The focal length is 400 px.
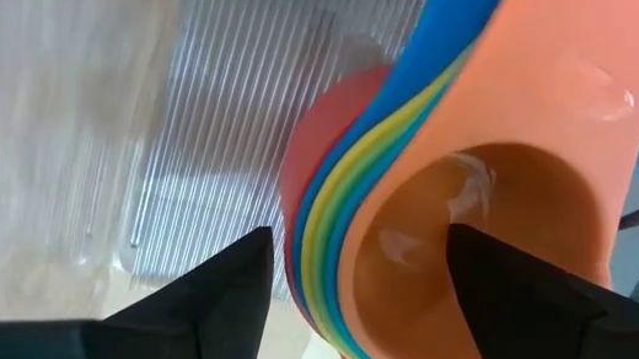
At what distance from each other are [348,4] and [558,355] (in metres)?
0.120

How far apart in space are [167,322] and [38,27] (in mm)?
112

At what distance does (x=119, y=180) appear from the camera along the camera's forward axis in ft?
0.463

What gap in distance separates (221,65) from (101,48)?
38 millimetres

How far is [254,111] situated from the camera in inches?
5.64

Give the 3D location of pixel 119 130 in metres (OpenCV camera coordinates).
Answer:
(-0.068, -0.017, 0.136)

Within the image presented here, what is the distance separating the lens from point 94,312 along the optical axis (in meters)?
0.156

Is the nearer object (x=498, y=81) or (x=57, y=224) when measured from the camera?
(x=498, y=81)

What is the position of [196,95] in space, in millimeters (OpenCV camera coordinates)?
(-43, -29, 137)

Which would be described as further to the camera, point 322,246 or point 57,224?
point 57,224

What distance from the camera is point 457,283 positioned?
9.9 centimetres

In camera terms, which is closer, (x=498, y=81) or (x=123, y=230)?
(x=498, y=81)

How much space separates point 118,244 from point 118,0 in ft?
0.279

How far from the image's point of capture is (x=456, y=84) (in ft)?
0.226

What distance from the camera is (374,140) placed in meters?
0.075

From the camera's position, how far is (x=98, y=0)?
0.121 meters

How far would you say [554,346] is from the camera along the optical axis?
0.211 feet

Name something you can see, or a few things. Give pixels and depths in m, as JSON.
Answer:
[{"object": "nested rims", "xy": [325, 237], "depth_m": 0.082}]
